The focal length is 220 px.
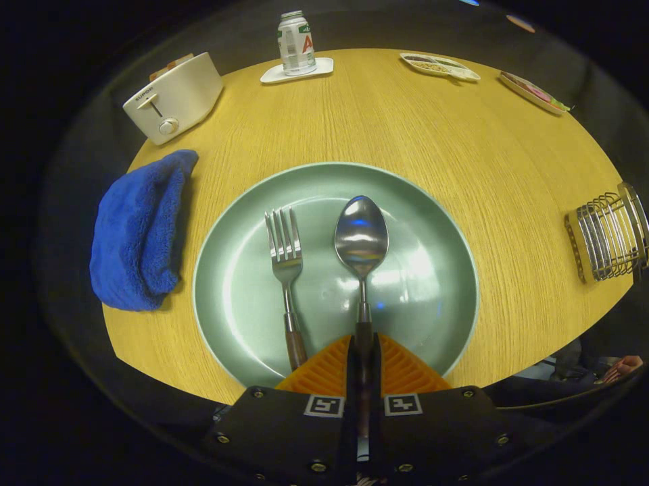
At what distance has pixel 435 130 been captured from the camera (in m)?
0.20

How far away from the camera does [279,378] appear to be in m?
0.13

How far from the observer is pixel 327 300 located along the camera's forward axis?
148 millimetres

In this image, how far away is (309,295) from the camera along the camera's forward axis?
0.15m

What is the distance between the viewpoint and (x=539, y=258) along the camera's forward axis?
0.13 metres

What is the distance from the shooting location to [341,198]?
6.59 inches

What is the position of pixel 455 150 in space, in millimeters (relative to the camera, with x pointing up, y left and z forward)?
(117, -133, 186)

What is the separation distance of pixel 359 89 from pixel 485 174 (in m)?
0.23

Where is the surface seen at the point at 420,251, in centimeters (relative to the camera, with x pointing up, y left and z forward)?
(-0.7, -6.8, 14.6)

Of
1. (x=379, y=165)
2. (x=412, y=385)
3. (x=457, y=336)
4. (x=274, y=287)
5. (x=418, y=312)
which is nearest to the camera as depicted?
(x=412, y=385)

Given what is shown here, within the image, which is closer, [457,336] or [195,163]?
[457,336]

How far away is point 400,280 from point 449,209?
85mm

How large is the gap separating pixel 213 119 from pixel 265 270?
299mm

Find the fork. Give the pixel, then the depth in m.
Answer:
(285,263), 0.156 m

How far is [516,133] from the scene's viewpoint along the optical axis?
187 millimetres

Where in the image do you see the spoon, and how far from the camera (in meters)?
[361,235], 0.145 meters

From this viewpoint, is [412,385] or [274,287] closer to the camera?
[412,385]

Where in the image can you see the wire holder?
(608, 235)

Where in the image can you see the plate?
(433,297)

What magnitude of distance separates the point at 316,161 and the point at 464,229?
15.2 centimetres

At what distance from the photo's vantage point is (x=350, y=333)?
139 mm
